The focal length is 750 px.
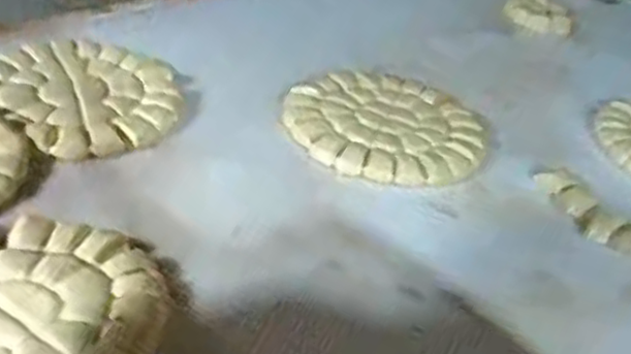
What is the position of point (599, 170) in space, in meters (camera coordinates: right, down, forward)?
(0.409, -0.009, 1.101)

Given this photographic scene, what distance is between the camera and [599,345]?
120.5 centimetres

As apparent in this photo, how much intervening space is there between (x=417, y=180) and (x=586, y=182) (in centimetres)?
24.0

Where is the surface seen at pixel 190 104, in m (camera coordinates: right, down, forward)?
(-0.180, -0.104, 1.076)

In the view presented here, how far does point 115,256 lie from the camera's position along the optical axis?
0.785 meters

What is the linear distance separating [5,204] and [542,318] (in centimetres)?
77.7

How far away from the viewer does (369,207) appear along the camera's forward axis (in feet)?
3.440

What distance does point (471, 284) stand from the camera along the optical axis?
1.094m

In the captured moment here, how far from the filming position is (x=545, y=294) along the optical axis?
3.619 feet

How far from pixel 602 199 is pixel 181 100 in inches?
23.52

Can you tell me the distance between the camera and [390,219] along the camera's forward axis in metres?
1.047

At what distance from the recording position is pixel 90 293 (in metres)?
0.736

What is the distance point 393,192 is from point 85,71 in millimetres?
469

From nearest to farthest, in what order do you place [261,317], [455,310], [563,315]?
1. [261,317]
2. [455,310]
3. [563,315]

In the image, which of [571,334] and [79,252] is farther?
[571,334]

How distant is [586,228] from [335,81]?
0.428 metres

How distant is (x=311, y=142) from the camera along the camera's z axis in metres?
1.048

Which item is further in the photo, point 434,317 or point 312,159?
point 312,159

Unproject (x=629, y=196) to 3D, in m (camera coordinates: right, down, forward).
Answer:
(0.441, 0.027, 1.078)

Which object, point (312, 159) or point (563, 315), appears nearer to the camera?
point (312, 159)

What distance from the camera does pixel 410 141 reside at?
3.511 ft

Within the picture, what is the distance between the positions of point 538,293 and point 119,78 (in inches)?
26.55

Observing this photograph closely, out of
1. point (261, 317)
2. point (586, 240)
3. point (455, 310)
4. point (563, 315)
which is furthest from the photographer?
point (563, 315)
